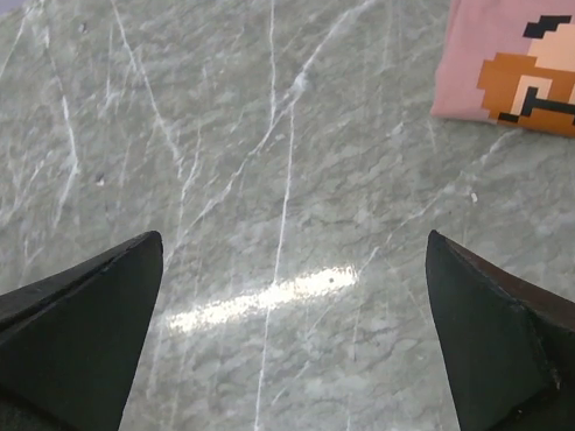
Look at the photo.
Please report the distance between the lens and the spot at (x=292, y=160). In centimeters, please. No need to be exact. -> around 41 cm
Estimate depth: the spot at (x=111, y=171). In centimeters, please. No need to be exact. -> around 48 cm
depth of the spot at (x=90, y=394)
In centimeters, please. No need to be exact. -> around 11 cm
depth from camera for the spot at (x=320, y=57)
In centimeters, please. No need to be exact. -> around 41 cm
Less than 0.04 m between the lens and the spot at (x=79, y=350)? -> no
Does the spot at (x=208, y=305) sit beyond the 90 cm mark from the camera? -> no
